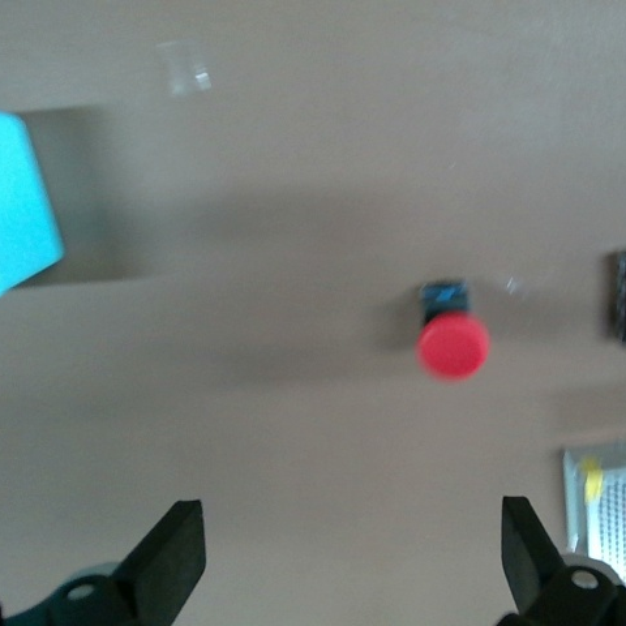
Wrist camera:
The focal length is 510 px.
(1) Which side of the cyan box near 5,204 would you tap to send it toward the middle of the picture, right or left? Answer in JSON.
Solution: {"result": "left"}
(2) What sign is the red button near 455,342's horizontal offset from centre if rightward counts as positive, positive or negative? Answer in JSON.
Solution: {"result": "positive"}
